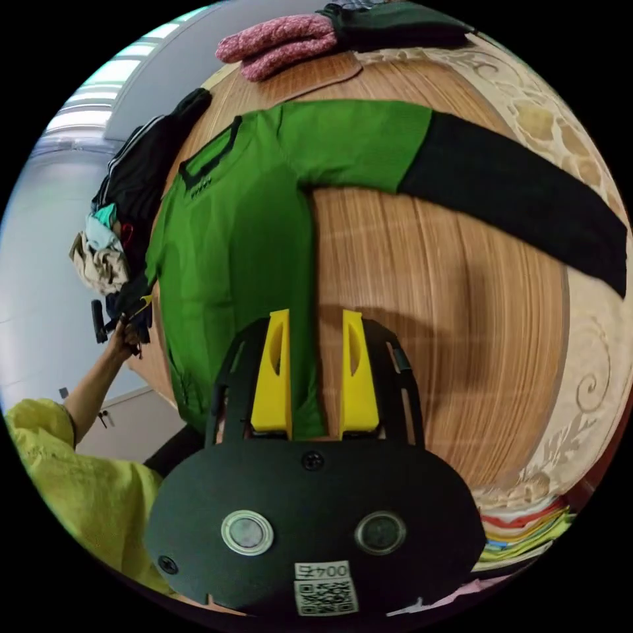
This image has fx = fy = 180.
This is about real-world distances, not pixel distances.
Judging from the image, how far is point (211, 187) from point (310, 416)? Close to 50.9 centimetres.
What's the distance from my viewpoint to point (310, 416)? That's 26.3 centimetres.
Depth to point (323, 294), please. Looks like 24.7 centimetres.
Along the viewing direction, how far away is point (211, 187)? Maybe 31.7 centimetres.
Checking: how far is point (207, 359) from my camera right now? Roughly 38.9 centimetres.
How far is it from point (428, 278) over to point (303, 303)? Approximately 16.1 centimetres.
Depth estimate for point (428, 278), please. Roughly 18.6 centimetres.
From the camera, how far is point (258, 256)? Somewhere near 28.2 centimetres.
